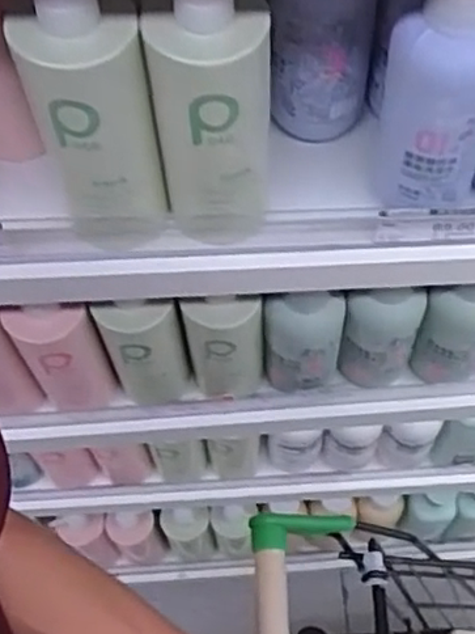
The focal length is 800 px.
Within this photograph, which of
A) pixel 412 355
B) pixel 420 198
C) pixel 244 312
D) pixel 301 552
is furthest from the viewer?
pixel 301 552

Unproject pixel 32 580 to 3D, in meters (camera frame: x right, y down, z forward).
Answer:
(-0.123, 0.158, 0.474)

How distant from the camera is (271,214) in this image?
2.031ft

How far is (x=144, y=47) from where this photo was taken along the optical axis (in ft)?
1.642

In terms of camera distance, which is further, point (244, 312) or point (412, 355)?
point (412, 355)

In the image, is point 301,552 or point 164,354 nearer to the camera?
point 164,354

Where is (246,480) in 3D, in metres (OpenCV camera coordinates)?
(0.013, 0.242, 1.168)

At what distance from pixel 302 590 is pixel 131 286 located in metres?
1.071

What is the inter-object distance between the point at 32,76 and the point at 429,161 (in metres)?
0.269

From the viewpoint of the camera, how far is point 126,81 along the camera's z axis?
1.689 ft

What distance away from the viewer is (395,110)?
0.559 meters

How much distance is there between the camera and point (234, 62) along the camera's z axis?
500mm

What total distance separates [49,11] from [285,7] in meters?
0.172

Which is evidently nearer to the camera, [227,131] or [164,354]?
[227,131]

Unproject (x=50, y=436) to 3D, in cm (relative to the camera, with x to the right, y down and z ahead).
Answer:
(-20.4, 13.2, 88.1)

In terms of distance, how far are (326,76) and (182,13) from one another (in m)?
0.149

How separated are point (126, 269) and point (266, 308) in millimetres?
183

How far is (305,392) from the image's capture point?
87.7 centimetres

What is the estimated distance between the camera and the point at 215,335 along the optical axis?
76.3 centimetres

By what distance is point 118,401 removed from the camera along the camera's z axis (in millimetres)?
881

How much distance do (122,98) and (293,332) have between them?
31.2 centimetres

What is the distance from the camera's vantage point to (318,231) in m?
0.632

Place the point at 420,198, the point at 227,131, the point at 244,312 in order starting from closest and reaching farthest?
the point at 227,131 < the point at 420,198 < the point at 244,312
